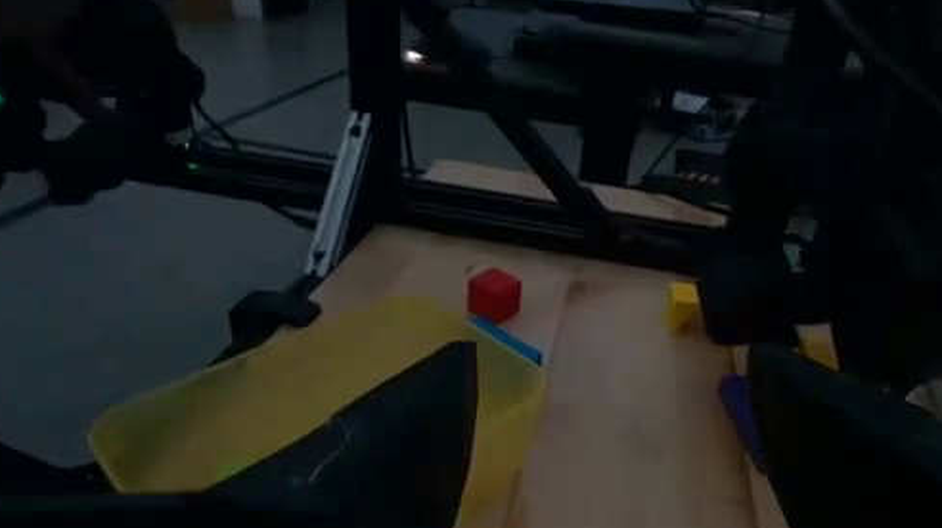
How far does the arm still need to advance before the fingertips are even with the red cube? Use a full sentence.
Answer:
Looking down the gripper's axis, the fingertips are behind the red cube by 340 mm.
The red cube — left of the gripper or not?
Answer:
Yep
